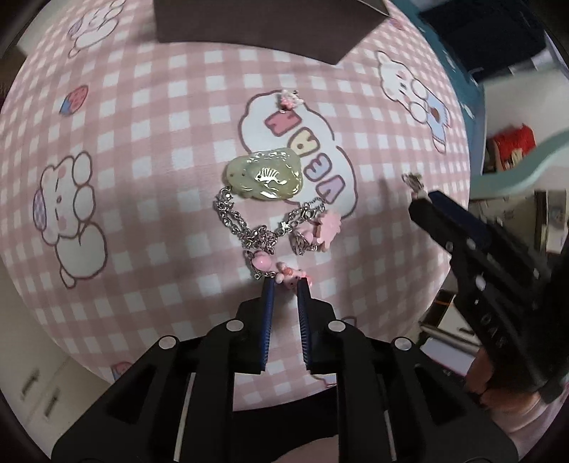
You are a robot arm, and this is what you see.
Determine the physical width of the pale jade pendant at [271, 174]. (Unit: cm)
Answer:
3 cm.
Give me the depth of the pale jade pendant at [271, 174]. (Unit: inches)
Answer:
5 in.
